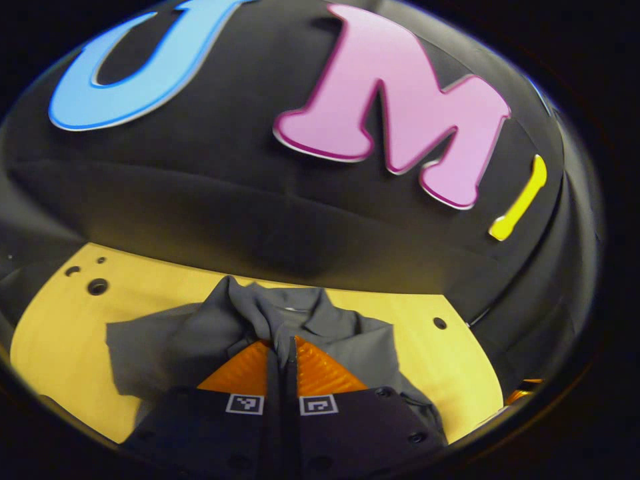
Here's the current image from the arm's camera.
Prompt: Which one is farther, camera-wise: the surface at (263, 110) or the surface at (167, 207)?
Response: The surface at (167, 207)

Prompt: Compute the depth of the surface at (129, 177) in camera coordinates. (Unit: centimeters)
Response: Approx. 20.2 cm

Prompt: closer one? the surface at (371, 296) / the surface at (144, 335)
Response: The surface at (144, 335)

